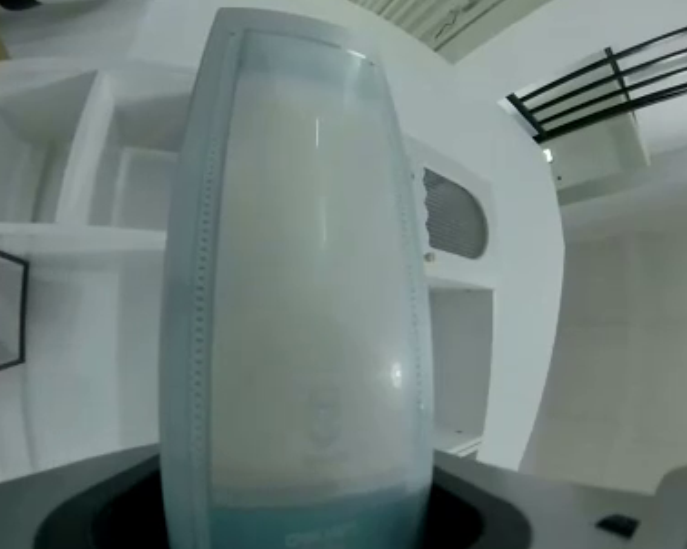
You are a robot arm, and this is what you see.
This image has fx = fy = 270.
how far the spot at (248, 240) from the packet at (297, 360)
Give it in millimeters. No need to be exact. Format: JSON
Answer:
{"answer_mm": 32}
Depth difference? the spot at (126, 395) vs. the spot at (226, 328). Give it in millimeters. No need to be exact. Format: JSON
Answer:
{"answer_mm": 341}
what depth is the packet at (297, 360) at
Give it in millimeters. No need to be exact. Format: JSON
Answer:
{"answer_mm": 61}
